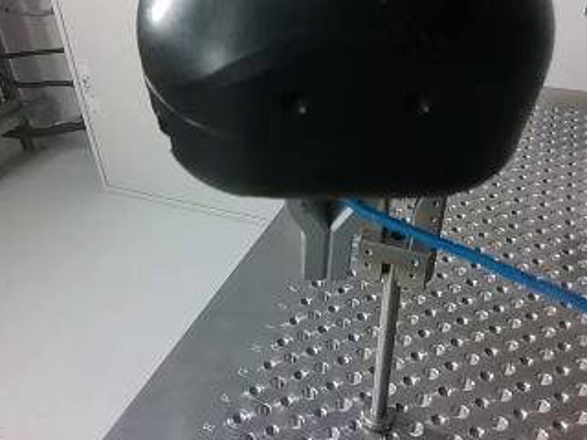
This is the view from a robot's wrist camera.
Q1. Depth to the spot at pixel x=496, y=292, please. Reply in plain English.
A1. Looking through the camera, the spot at pixel x=496, y=292 is about 38.3 centimetres away.

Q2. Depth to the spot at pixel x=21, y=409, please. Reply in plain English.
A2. Looking through the camera, the spot at pixel x=21, y=409 is about 113.6 centimetres away.

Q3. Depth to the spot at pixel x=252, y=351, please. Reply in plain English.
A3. Looking through the camera, the spot at pixel x=252, y=351 is about 34.4 centimetres away.

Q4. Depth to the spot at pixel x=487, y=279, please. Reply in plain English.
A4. Looking through the camera, the spot at pixel x=487, y=279 is about 40.0 centimetres away.

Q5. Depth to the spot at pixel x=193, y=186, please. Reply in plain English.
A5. Looking through the camera, the spot at pixel x=193, y=186 is about 166.8 centimetres away.

